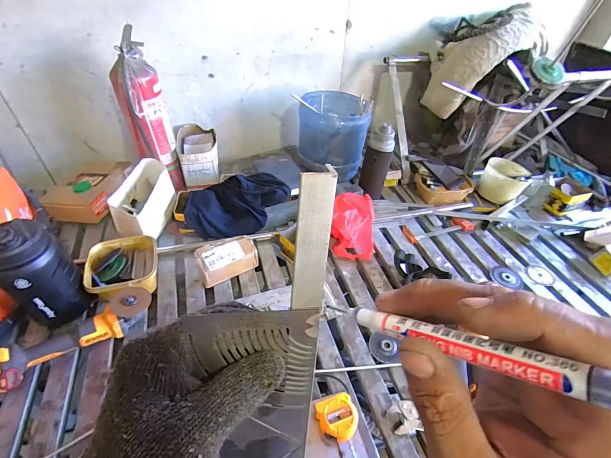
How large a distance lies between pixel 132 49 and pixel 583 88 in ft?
4.77

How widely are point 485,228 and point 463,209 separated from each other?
0.10 meters

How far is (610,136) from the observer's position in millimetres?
1372

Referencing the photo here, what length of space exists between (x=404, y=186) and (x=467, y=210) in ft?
0.81

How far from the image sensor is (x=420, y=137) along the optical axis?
5.172 feet

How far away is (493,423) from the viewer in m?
0.14

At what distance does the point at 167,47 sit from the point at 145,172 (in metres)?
0.44

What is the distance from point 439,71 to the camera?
1.24 metres

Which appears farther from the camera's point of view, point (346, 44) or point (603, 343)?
point (346, 44)

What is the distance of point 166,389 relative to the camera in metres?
0.18

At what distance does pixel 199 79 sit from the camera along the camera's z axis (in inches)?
45.29

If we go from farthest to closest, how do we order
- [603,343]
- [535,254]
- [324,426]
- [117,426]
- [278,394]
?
[535,254] > [324,426] > [278,394] > [117,426] > [603,343]

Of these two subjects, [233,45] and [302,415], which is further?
[233,45]

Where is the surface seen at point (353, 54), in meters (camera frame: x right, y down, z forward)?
(0.195, -0.716, 1.298)

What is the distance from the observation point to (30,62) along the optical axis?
0.97 metres

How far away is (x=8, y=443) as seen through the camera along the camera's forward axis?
0.63m

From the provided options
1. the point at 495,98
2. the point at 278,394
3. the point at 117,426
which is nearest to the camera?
the point at 117,426

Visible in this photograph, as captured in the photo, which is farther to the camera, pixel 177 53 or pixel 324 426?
pixel 177 53

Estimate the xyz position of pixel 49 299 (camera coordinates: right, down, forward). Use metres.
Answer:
(-0.604, 0.168, 0.749)

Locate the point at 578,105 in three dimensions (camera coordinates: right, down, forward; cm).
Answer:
(86.3, -39.2, 100.4)

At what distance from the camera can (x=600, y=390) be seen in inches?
3.85

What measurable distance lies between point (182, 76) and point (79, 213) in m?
0.58

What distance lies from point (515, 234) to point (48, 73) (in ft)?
5.36
